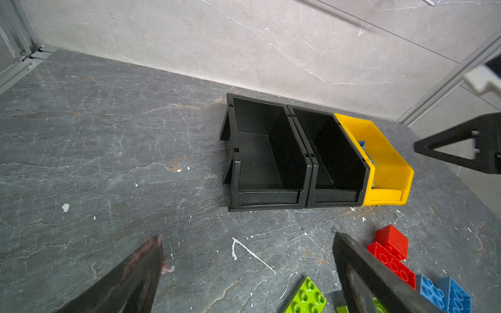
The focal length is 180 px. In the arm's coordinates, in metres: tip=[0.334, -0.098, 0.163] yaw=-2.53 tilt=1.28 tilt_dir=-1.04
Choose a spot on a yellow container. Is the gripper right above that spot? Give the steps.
Yellow container: pixel (392, 174)
Where the gripper would land: (211, 298)
Gap right in the image: about 0.343 m
Gap up in the image: about 0.196 m
Image right, in the arm's axes = (cos(yaw), sin(yaw)) = (cos(-2.53), sin(-2.53)) = (-0.819, -0.574)
Image up, in the arm's axes = (-sin(yaw), cos(yaw)) = (0.574, -0.819)
Move = gap right * image right + gap up * image up = 0.343 * (-0.819, -0.574) + 0.196 * (0.574, -0.819) = (-0.168, -0.357) m
Goal = tip + move = (0.334, -0.098) + (-0.168, -0.357) = (0.166, -0.455) m
Length of the move = sqrt((-0.168)^2 + (-0.357)^2) = 0.395 m
Lined up (within 0.02 m)? 0.395 >= 0.02, so no
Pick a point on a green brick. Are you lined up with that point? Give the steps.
Green brick: pixel (308, 301)
Where the gripper would land: (211, 298)
Gap right in the image: about 0.116 m
Gap up in the image: about -0.001 m
Image right, in the arm's axes = (cos(yaw), sin(yaw)) = (cos(-2.53), sin(-2.53)) = (-0.819, -0.574)
Image up, in the arm's axes = (-sin(yaw), cos(yaw)) = (0.574, -0.819)
Move = gap right * image right + gap up * image up = 0.116 * (-0.819, -0.574) + (-0.001) * (0.574, -0.819) = (-0.096, -0.066) m
Goal = tip + move = (0.334, -0.098) + (-0.096, -0.066) = (0.238, -0.164) m
Length of the move = sqrt((-0.096)^2 + (-0.066)^2) = 0.116 m
Lined up (within 0.02 m)? 0.116 >= 0.02, so no
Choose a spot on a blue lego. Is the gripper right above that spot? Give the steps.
Blue lego: pixel (456, 298)
Where the gripper would land: (211, 298)
Gap right in the image: about 0.367 m
Gap up in the image: about 0.010 m
Image right, in the arm's axes = (cos(yaw), sin(yaw)) = (cos(-2.53), sin(-2.53)) = (-0.819, -0.574)
Image up, in the arm's axes = (-sin(yaw), cos(yaw)) = (0.574, -0.819)
Move = gap right * image right + gap up * image up = 0.367 * (-0.819, -0.574) + 0.010 * (0.574, -0.819) = (-0.295, -0.219) m
Goal = tip + move = (0.334, -0.098) + (-0.295, -0.219) = (0.039, -0.317) m
Length of the move = sqrt((-0.295)^2 + (-0.219)^2) = 0.367 m
Lined up (within 0.02 m)? 0.367 >= 0.02, so no
